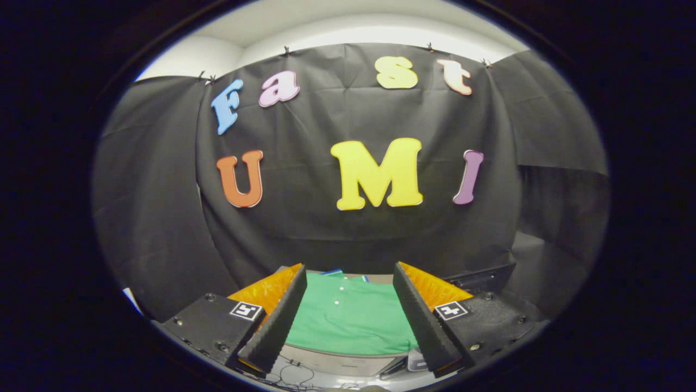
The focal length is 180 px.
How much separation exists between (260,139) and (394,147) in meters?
0.581

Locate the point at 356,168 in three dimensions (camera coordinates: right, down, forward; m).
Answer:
(0.013, -0.134, 0.668)

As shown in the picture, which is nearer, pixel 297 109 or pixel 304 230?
pixel 297 109

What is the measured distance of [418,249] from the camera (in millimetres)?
777

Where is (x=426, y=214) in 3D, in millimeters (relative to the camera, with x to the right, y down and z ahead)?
(321, 80, 723)

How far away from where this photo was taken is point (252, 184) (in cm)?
71.8

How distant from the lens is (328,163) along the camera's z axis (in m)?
0.675

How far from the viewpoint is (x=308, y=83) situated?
23.19 inches

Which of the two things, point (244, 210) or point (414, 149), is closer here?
point (414, 149)

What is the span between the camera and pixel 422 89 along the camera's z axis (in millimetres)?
576

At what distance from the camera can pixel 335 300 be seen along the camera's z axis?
318mm

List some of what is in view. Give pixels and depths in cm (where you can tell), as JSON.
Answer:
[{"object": "counter", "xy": [337, 363]}, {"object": "black cloth wall", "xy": [337, 228], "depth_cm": 75.9}]

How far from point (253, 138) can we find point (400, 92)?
0.692 m

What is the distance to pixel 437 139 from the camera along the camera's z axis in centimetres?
62.6

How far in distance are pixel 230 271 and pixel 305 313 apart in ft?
2.988

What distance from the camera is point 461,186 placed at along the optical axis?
0.682 meters

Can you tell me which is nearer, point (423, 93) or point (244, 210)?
point (423, 93)

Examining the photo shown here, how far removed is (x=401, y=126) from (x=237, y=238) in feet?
3.319
